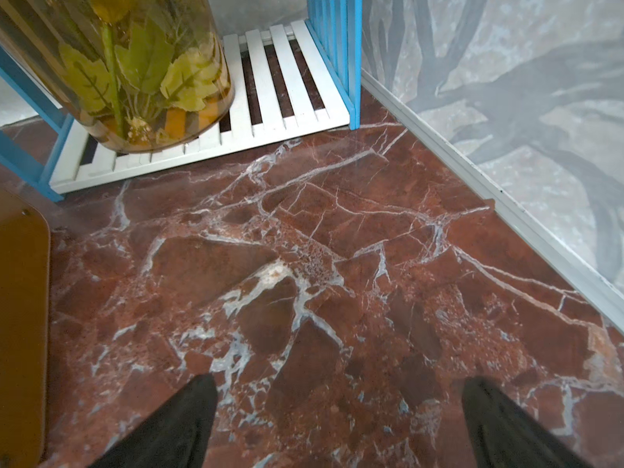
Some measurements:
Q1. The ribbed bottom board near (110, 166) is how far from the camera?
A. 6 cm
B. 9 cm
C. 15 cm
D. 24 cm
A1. D.

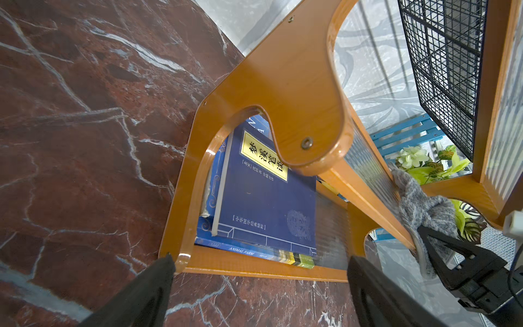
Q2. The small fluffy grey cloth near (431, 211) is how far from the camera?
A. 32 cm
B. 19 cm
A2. A.

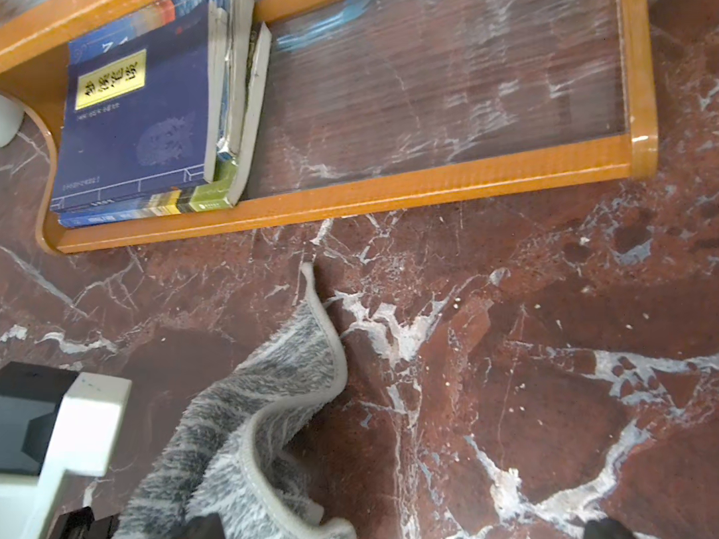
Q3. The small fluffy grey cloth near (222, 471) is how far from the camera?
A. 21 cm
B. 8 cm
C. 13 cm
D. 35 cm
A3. A.

